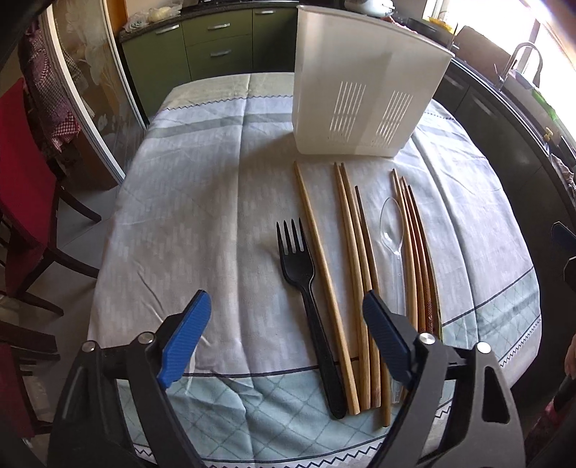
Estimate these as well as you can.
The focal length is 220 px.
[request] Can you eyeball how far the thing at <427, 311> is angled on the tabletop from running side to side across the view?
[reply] Approximately 85°.
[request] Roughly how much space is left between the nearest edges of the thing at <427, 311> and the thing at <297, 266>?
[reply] Approximately 8.4 cm.
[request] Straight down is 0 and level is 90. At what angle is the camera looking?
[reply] Approximately 26°.
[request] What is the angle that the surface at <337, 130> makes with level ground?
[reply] Approximately 88°.
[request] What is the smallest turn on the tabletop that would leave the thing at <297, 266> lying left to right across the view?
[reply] Approximately 76°.
